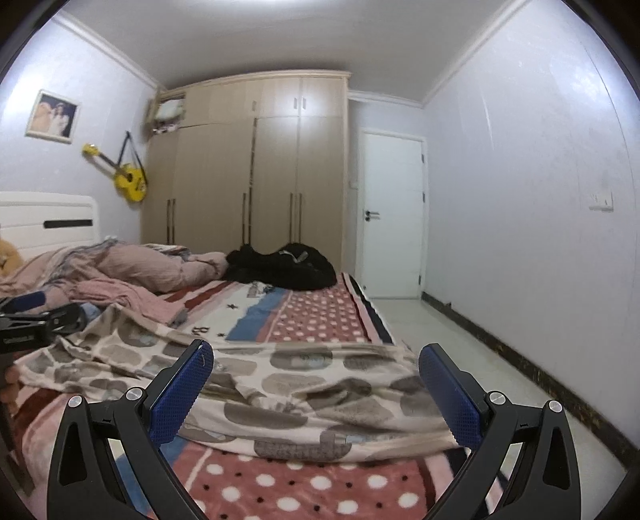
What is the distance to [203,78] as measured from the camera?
6.489 feet

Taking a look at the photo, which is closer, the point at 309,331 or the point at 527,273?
the point at 309,331

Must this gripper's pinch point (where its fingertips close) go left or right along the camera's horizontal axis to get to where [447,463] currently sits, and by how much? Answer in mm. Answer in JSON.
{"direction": "right", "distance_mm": 152}

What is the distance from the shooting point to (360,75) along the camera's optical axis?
6.776 feet

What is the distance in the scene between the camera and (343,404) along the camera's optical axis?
319 millimetres

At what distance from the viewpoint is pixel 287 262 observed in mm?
1108

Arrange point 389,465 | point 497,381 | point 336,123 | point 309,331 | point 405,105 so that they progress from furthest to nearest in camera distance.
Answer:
point 405,105, point 336,123, point 497,381, point 309,331, point 389,465

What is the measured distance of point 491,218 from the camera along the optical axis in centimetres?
151.6

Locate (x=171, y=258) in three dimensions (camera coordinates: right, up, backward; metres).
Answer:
(-0.717, 0.071, -1.083)

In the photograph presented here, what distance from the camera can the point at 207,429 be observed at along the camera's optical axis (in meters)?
0.26

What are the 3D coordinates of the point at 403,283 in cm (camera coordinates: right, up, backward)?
(107.0, -13.2, -284.9)

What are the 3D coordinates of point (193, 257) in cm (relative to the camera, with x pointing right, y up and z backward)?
(-66.6, 8.5, -123.5)

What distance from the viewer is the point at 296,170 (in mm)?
2089

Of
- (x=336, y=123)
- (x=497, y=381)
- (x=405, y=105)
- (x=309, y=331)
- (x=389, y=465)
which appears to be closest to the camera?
(x=389, y=465)

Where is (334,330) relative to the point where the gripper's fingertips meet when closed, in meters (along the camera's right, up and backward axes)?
(0.051, -0.117, -0.512)

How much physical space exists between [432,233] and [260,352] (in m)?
2.65

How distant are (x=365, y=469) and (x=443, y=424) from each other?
0.12 metres

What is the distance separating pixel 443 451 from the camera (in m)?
0.21

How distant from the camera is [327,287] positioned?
3.661 feet

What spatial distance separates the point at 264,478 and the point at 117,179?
2582 millimetres

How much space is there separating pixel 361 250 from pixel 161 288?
221.8cm

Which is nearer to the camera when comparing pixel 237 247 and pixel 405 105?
pixel 237 247

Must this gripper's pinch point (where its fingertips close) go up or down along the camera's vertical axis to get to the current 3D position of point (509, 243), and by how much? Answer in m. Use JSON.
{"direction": "up", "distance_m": 0.240}

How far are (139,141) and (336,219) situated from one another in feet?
7.57

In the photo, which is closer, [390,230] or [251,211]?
[251,211]

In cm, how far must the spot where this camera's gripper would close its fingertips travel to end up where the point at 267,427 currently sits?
22.1

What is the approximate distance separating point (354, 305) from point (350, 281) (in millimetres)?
381
